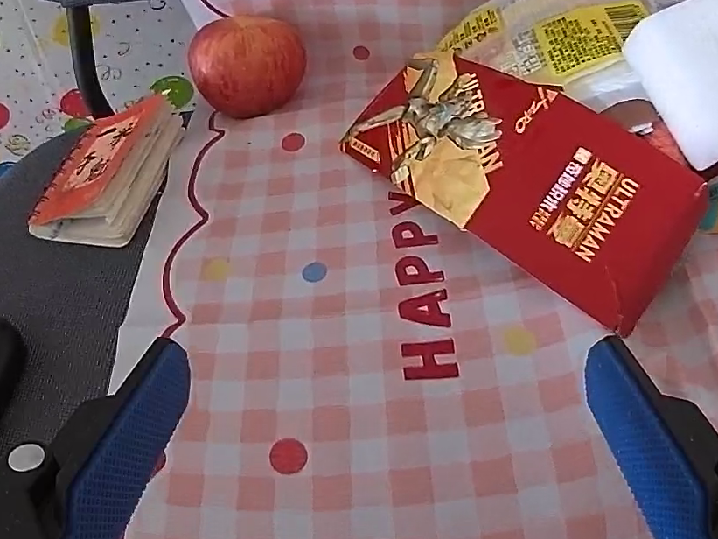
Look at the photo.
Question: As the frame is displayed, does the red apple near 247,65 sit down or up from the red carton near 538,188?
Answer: up

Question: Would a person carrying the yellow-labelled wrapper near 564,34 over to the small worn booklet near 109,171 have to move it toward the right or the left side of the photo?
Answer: left

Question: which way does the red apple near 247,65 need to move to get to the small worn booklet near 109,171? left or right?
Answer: left

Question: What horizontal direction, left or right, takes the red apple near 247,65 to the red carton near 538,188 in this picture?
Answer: right

